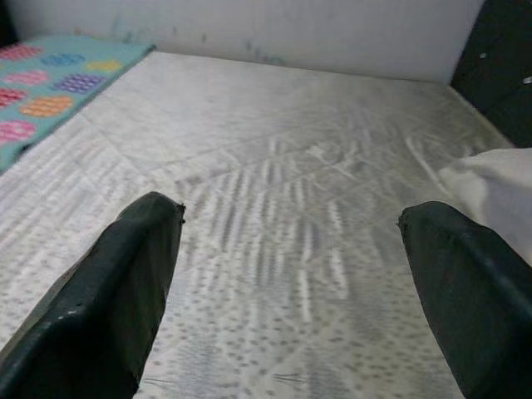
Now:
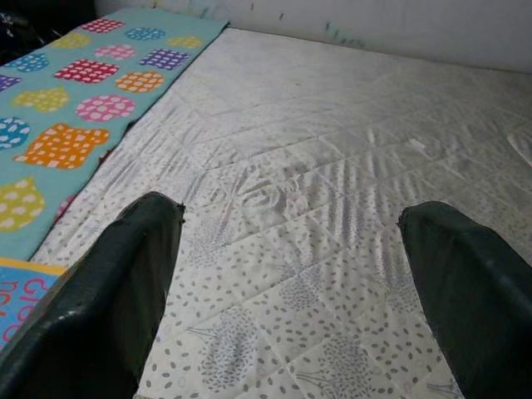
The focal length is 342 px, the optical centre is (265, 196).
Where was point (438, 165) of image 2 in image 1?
[333, 168]
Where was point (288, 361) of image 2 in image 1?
hidden
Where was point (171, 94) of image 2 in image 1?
[78, 117]
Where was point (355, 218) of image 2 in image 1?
[238, 223]
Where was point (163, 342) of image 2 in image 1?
hidden
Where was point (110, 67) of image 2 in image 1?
[18, 93]
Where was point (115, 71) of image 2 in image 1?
[23, 97]
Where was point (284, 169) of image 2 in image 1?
[176, 182]
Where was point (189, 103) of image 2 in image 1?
[95, 124]
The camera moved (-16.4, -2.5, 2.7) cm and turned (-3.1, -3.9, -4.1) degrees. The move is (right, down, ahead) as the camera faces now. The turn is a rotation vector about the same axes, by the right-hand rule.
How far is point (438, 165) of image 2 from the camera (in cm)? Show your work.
Match in image 1: (333, 168)
Lens distortion: small
With the camera's turn undone = (333, 168) rotated by (3.1, 3.9, 4.1) degrees = (361, 155)
Shift in x = 361 - 438 = -77 px
Pixels from centre = 361 - 265 = 96 px
Depth = (focal length * move right - pixels from centre * move ahead) / shift = (342 * (-16.4) - 96 * 2.7) / (-77) = (-5608.8 - 259.2) / (-77) = -5868 / (-77) = 76.2 cm
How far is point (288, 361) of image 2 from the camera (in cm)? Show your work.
Match in image 1: hidden, so can't triangulate
Depth by eye ~ 40.0 cm
